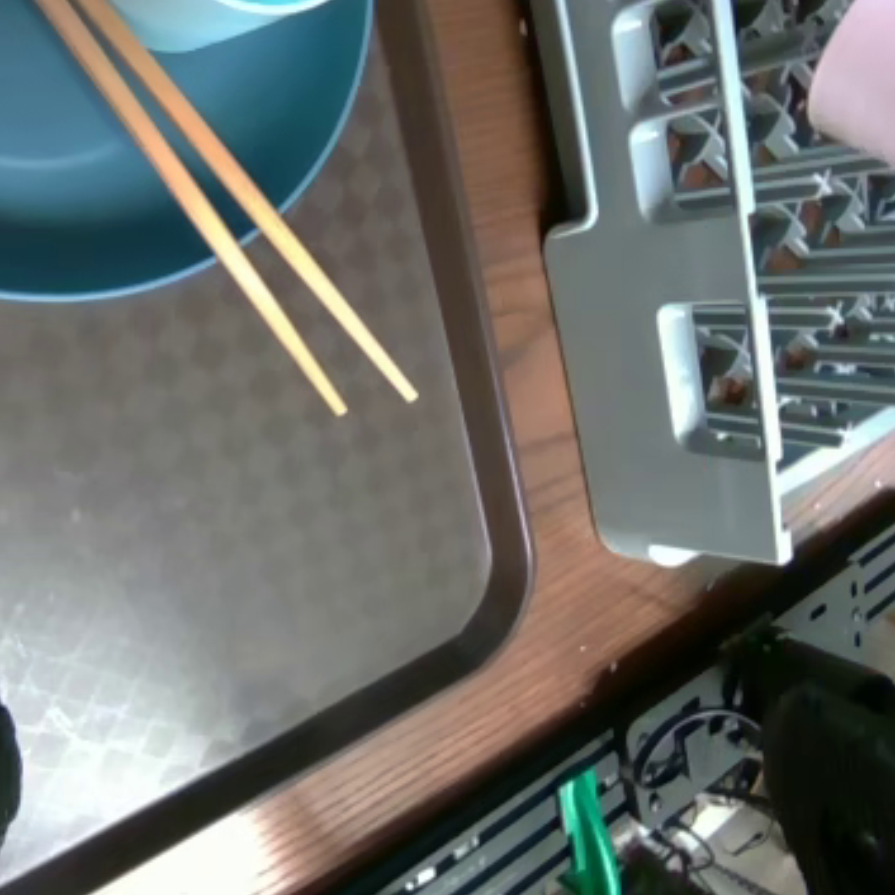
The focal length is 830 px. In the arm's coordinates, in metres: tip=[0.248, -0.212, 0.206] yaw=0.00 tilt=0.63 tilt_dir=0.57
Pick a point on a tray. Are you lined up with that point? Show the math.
Tray: pixel (41, 503)
Where the gripper would land if lowered straight down: (51, 468)
Error right in the image ≈ -0.003 m
Error up in the image ≈ -0.011 m
Image right, in the arm's axes = (cos(yaw), sin(yaw)) = (cos(0.00), sin(0.00)) = (1.000, 0.000)
Image up, in the arm's axes = (-sin(yaw), cos(yaw)) = (0.000, 1.000)
Move = error right * image right + error up * image up = -0.003 * (1.000, 0.000) + (-0.011) * (0.000, 1.000) = (-0.003, -0.011) m
Target = tip + move = (0.248, -0.212) + (-0.003, -0.011) = (0.245, -0.223) m
Length of the move = sqrt((-0.003)^2 + (-0.011)^2) = 0.011 m
Lined up (within 0.02 m)? 0.011 < 0.02, so yes
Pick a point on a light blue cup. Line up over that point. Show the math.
Light blue cup: pixel (183, 26)
Where the gripper would land if lowered straight down: (51, 468)
Error right in the image ≈ 0.032 m
Error up in the image ≈ 0.132 m
Image right, in the arm's axes = (cos(yaw), sin(yaw)) = (cos(0.00), sin(0.00)) = (1.000, 0.000)
Image up, in the arm's axes = (-sin(yaw), cos(yaw)) = (0.000, 1.000)
Move = error right * image right + error up * image up = 0.032 * (1.000, 0.000) + 0.132 * (0.000, 1.000) = (0.032, 0.132) m
Target = tip + move = (0.248, -0.212) + (0.032, 0.132) = (0.280, -0.080) m
Length of the move = sqrt(0.032^2 + 0.132^2) = 0.136 m
Lined up before moving (within 0.02 m)? 0.136 >= 0.02, so no
